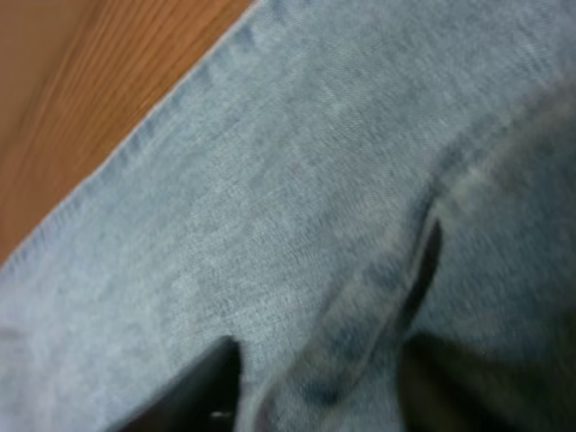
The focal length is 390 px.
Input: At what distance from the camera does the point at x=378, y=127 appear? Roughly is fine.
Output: The depth is 0.11 m.
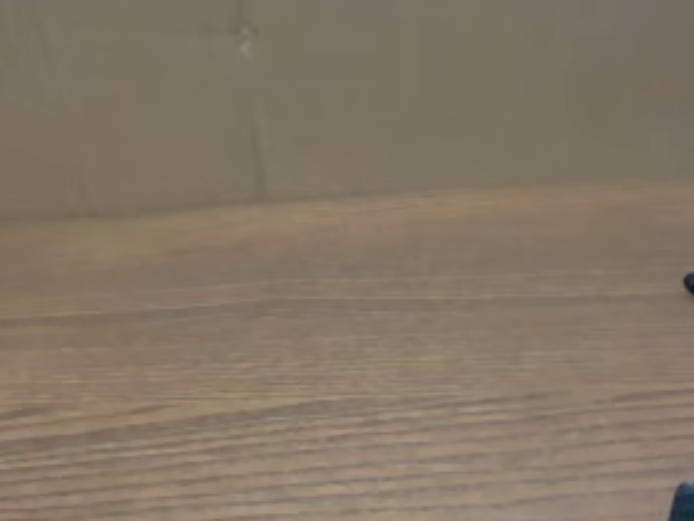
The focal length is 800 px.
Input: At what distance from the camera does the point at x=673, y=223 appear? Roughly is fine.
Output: The depth is 0.55 m.
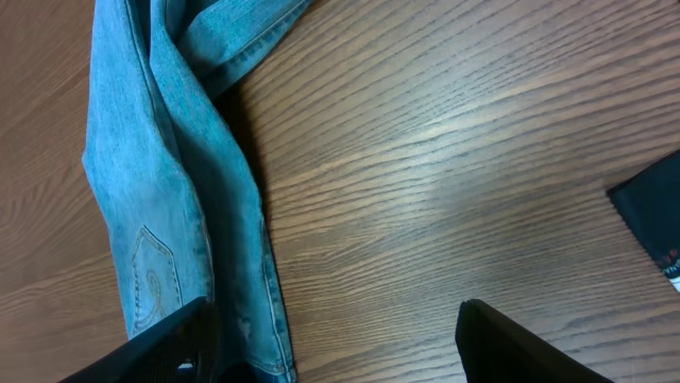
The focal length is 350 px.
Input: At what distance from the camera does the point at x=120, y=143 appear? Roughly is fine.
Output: The depth is 0.30 m.
